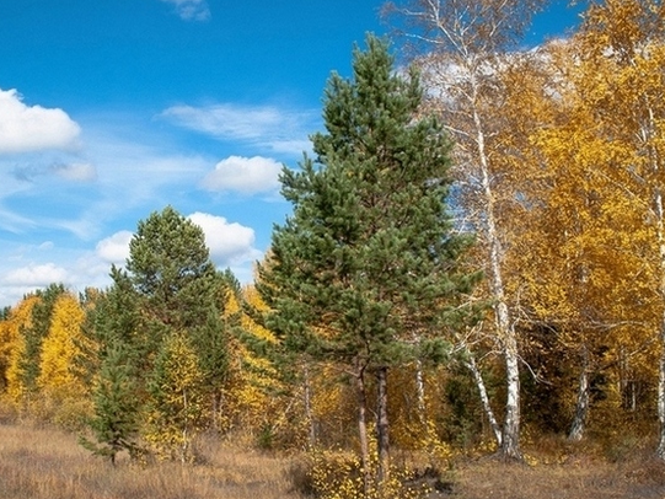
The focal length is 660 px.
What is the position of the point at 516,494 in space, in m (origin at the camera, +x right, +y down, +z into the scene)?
(4.33, 5.84, 16.71)

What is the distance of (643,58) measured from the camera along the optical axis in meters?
18.6

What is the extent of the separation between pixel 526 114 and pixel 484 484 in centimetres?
1138

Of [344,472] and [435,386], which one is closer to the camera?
[344,472]

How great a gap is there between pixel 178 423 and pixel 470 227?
13.3 meters

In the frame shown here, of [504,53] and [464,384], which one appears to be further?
[464,384]

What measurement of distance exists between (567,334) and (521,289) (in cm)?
275

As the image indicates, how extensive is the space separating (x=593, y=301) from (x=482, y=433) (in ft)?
28.4

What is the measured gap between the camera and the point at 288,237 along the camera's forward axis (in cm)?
1470

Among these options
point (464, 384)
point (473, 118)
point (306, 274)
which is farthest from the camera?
point (464, 384)

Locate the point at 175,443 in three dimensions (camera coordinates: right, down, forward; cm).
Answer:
(-601, 738, 2493)

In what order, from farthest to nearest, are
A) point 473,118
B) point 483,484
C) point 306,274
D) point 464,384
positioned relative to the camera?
point 464,384
point 473,118
point 483,484
point 306,274

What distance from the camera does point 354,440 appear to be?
28090 millimetres

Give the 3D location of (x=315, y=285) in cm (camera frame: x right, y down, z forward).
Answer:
(-39, 78, 1439)

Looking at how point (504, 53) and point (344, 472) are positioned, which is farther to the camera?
point (504, 53)

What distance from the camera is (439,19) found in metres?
21.2

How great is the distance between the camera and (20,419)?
156 ft

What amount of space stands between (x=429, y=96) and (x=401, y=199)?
25.2 feet

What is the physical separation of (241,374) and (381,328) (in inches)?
783

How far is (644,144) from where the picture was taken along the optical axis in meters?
18.6

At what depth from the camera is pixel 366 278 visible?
14384 mm

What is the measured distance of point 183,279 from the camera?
32338mm

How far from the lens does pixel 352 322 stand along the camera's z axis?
1409cm
